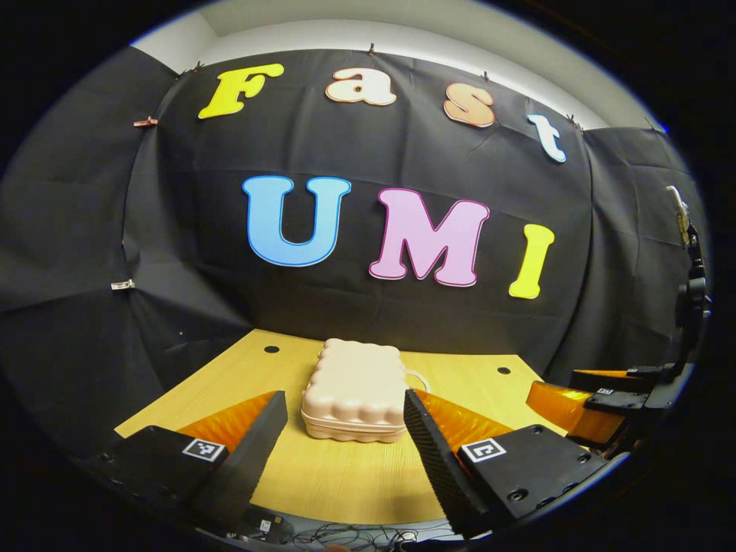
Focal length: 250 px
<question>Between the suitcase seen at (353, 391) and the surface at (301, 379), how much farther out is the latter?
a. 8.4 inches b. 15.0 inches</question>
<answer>a</answer>
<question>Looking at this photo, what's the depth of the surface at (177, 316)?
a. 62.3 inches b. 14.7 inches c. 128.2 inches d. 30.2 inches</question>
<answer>d</answer>
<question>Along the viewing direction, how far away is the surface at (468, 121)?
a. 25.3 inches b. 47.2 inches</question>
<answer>a</answer>
